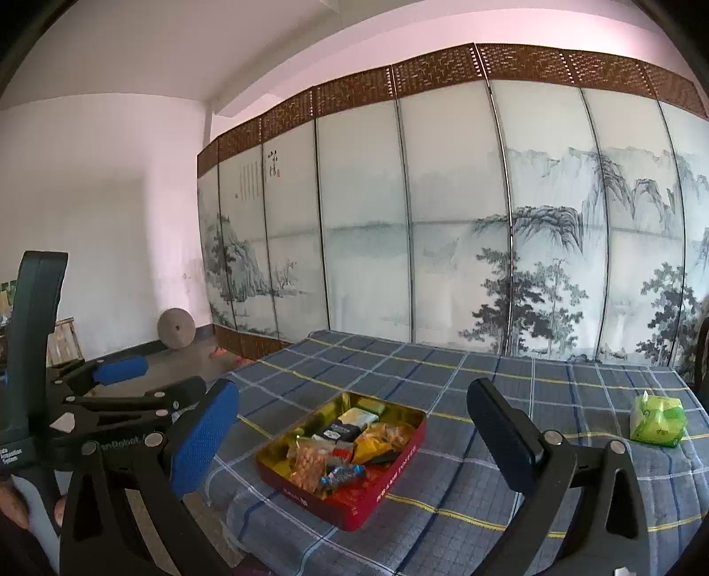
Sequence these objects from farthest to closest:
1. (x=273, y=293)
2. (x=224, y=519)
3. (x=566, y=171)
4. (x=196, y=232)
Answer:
1. (x=196, y=232)
2. (x=273, y=293)
3. (x=566, y=171)
4. (x=224, y=519)

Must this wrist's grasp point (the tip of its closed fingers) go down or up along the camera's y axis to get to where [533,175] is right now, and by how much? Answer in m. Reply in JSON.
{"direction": "up", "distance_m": 0.567}

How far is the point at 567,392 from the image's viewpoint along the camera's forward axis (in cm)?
45.6

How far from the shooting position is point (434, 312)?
50.92 inches

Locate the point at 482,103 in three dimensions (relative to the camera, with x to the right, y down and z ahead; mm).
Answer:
(586, -894, 891)

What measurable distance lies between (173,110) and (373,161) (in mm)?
3013

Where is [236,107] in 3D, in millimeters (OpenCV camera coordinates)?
(-1478, -2464, 2597)

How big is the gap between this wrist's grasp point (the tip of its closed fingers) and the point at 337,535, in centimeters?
27.3

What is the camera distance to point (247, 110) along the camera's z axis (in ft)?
9.597

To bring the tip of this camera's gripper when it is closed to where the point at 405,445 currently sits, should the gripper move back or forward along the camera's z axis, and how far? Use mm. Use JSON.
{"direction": "forward", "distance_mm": 220}

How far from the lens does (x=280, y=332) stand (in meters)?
1.874

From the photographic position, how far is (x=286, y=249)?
65.72 inches

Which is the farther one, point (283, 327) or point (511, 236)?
point (283, 327)

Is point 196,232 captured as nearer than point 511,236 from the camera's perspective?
No

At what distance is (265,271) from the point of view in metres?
1.822

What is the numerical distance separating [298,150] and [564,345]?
178.1cm

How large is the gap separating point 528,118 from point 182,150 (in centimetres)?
344.7

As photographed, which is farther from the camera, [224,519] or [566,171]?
[566,171]

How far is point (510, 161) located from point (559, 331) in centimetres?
77.2

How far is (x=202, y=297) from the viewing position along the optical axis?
298.1 cm

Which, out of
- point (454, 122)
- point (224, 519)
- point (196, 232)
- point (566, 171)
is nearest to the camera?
point (224, 519)

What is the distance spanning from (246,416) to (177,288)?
287.2 cm

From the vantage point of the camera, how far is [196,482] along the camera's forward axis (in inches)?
2.52

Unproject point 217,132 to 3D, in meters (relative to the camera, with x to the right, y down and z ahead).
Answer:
(-1.743, -2.169, 2.699)

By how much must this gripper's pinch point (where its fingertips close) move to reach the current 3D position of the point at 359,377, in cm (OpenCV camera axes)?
(1.6, 15.5, 54.0)

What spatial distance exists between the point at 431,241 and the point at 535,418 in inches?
37.77

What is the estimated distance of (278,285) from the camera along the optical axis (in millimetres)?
1779
